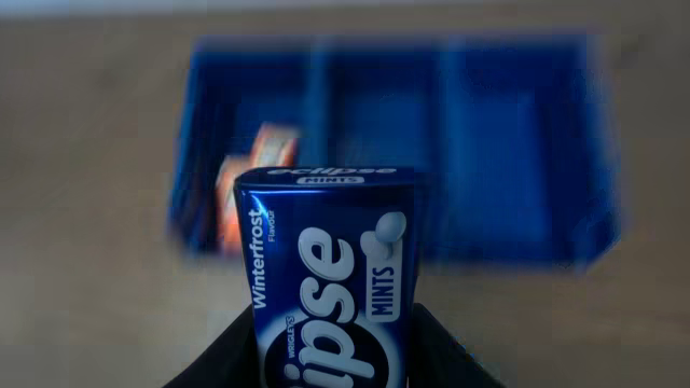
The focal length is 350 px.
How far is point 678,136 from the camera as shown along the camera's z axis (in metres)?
0.320

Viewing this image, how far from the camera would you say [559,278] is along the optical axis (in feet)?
0.951

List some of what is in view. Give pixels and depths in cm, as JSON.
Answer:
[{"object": "blue tin", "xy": [329, 271], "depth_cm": 6.6}]

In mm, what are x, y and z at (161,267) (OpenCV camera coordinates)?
(-161, 62, 310)

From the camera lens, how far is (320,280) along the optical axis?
0.219 feet

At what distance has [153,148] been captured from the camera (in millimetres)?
344

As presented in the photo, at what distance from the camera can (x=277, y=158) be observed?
288 millimetres

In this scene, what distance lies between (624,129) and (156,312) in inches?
17.71

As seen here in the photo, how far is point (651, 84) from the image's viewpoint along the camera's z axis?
336 mm

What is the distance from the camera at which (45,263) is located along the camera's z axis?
12.47 inches

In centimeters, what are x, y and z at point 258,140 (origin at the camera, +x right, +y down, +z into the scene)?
(-7.3, -4.9, 30.5)

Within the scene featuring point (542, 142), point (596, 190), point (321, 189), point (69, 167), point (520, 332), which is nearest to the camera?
point (321, 189)

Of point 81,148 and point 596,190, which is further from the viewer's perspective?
point 81,148

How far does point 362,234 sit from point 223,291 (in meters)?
0.269

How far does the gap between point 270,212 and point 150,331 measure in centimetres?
29.4

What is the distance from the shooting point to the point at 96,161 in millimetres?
343

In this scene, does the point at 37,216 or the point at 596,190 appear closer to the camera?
the point at 596,190
